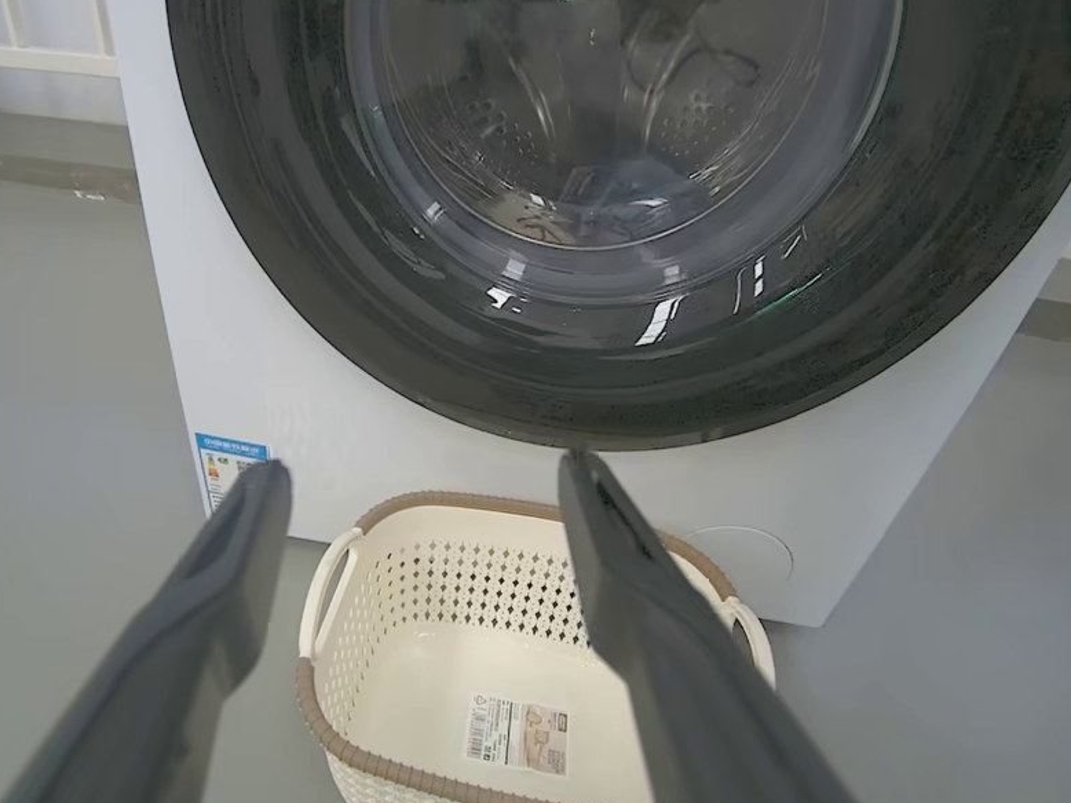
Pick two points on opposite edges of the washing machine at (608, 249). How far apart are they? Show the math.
True size ≈ 56.0 cm
Endpoints: (152, 249), (1062, 249)
Size in pixels = 1062 − 152 = 910 px
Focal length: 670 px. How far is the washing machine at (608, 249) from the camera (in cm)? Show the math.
Distance = focal length × true size ÷ size in pixels = 670 × 56.0 ÷ 910 = 41.2 cm
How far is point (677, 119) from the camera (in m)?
0.39
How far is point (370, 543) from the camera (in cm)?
49.6
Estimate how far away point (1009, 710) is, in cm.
52.9
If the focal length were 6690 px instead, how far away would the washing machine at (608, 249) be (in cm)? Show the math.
Distance = focal length × true size ÷ size in pixels = 6690 × 56.0 ÷ 910 = 411.7 cm
